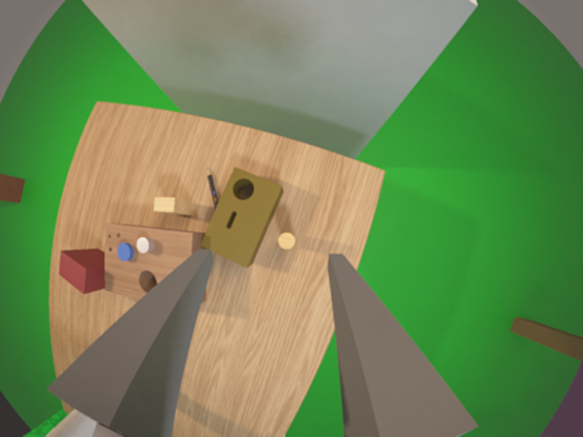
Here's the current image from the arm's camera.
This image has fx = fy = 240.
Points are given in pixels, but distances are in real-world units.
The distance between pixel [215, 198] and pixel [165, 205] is 10.2 cm.
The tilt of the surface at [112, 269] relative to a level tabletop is 0°.
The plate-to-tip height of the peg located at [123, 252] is 1.2 cm.
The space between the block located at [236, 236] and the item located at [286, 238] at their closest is 3.0 cm.
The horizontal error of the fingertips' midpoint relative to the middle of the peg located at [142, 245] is 24.3 cm.
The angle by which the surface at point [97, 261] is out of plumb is 0°.
